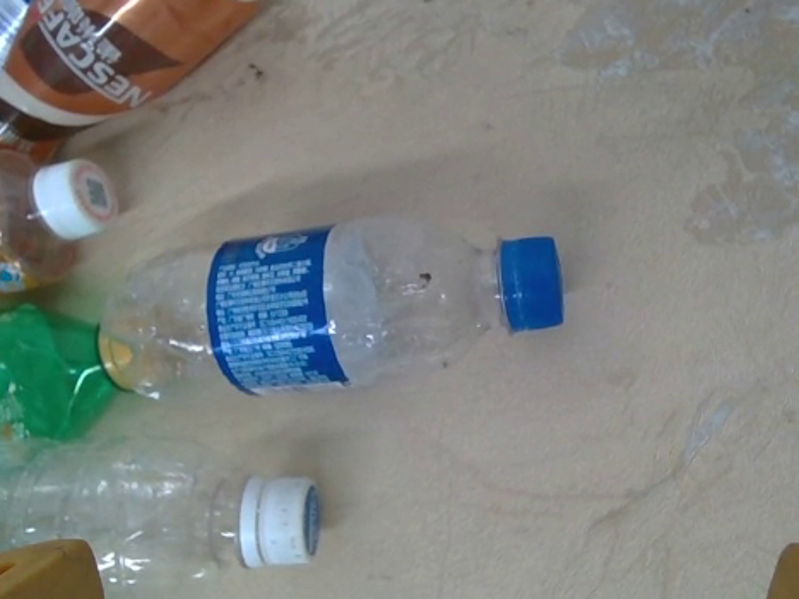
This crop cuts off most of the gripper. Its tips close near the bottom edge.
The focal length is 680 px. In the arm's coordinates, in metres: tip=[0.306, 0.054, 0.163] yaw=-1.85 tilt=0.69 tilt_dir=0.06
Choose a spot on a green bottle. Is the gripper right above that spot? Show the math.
Green bottle: pixel (16, 373)
Going straight down, the gripper lands at: (552, 502)
Gap right in the picture ≈ -0.208 m
Gap up in the picture ≈ 0.047 m
Picture right, in the arm's axes = (cos(yaw), sin(yaw)) = (cos(-1.85), sin(-1.85)) = (-0.276, -0.961)
Picture up, in the arm's axes = (-sin(yaw), cos(yaw)) = (0.961, -0.276)
Move = gap right * picture right + gap up * picture up = -0.208 * (-0.276, -0.961) + 0.047 * (0.961, -0.276) = (0.103, 0.187) m
Goal = tip + move = (0.306, 0.054) + (0.103, 0.187) = (0.409, 0.241) m
Length of the move = sqrt(0.103^2 + 0.187^2) = 0.213 m
Lined up (within 0.02 m)? 0.213 >= 0.02, so no
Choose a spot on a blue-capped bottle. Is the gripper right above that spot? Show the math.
Blue-capped bottle: pixel (361, 302)
Going straight down, the gripper lands at: (552, 502)
Gap right in the picture ≈ -0.050 m
Gap up in the picture ≈ 0.063 m
Picture right, in the arm's axes = (cos(yaw), sin(yaw)) = (cos(-1.85), sin(-1.85)) = (-0.276, -0.961)
Picture up, in the arm's axes = (-sin(yaw), cos(yaw)) = (0.961, -0.276)
Move = gap right * picture right + gap up * picture up = -0.050 * (-0.276, -0.961) + 0.063 * (0.961, -0.276) = (0.074, 0.031) m
Goal = tip + move = (0.306, 0.054) + (0.074, 0.031) = (0.380, 0.085) m
Length of the move = sqrt(0.074^2 + 0.031^2) = 0.080 m
Lined up (within 0.02 m)? 0.080 >= 0.02, so no
